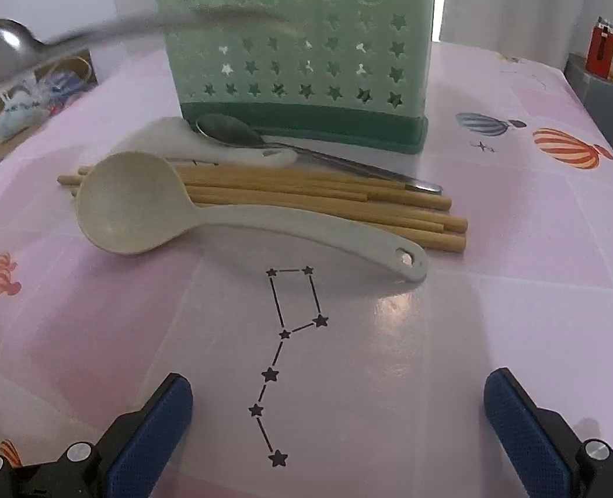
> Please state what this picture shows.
The picture shows a pale spoon, a metal utensil and several wooden sticks lying on a patterned surface in front of a green container with star-shaped holes.
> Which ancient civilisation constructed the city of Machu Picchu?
The Inca civilisation
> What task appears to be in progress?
Sorting or picking up utensils
> Find the depth of the green holder seen at [299, 38]. [inches]
7.3
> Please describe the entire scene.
A pale ladle-like spoon rests across a bundle of wooden sticks, with a metal spoon behind them and a green container with star-shaped perforations at the back. The pinkish surface is printed with hot-air balloons and a constellation of stars joined by lines. Two dark gripper fingers enter from the lower corners, and a blurred metallic object crosses the upper left.
